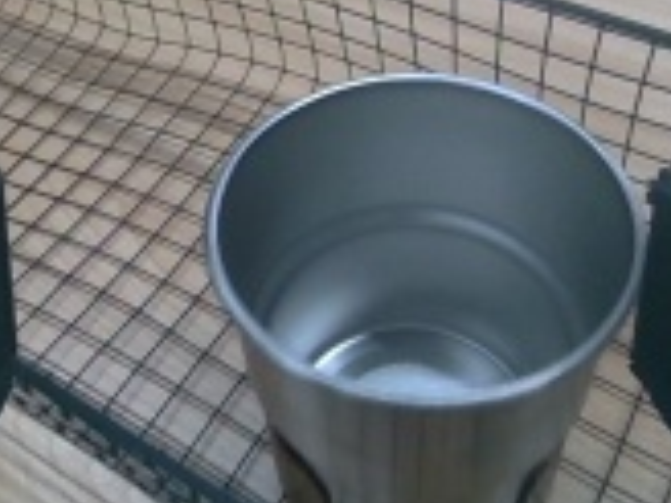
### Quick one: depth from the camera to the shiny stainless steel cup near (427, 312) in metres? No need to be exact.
Looks like 0.24 m.

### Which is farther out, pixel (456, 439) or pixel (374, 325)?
Pixel (374, 325) is more distant.

